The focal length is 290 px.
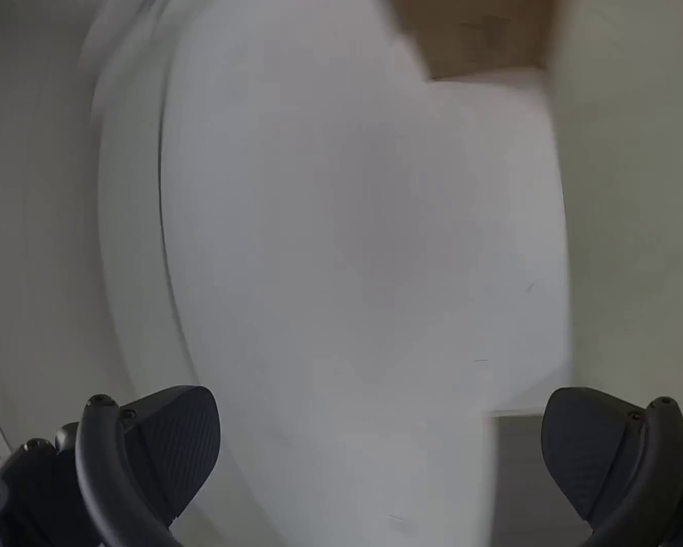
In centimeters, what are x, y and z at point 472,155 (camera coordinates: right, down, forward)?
(51.1, -46.9, 100.7)

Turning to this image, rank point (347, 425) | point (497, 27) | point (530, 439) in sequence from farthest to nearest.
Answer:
point (347, 425)
point (530, 439)
point (497, 27)

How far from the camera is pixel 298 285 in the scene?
1535 millimetres

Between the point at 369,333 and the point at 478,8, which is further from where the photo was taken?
the point at 369,333

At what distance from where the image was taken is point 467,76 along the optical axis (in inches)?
36.95

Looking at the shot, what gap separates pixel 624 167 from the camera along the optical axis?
0.34 m

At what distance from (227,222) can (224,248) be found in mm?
174

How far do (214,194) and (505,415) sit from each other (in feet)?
6.80

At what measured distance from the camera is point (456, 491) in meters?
1.33

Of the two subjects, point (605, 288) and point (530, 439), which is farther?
point (530, 439)

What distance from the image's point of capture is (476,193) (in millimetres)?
1031

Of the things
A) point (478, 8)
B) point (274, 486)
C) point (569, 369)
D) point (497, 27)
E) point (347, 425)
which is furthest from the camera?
point (274, 486)

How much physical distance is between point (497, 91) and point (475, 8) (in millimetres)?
437

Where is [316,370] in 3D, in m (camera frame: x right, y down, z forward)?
(-0.148, 0.548, 1.600)

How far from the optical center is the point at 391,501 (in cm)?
158.0

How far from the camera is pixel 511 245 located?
1.00 meters

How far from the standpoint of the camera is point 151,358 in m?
1.94

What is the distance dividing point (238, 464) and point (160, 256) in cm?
205.1

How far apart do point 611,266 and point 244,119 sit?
1.85m

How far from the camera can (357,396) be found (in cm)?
150.6

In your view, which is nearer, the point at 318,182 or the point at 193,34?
the point at 318,182

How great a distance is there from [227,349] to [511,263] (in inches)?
73.87

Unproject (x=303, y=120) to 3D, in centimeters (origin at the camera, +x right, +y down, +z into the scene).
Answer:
(-21.1, -76.7, 133.7)
